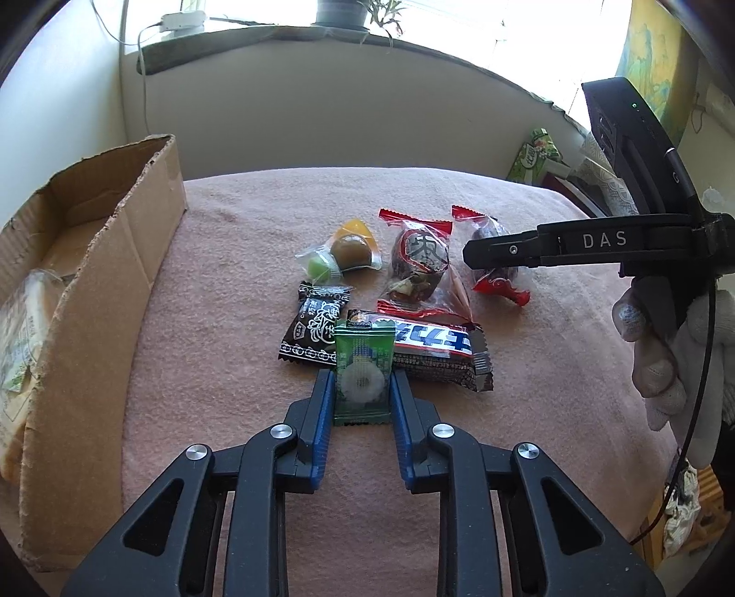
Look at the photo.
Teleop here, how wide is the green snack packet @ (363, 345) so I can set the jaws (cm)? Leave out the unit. 2.2
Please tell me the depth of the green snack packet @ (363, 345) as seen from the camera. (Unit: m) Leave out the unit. 0.108
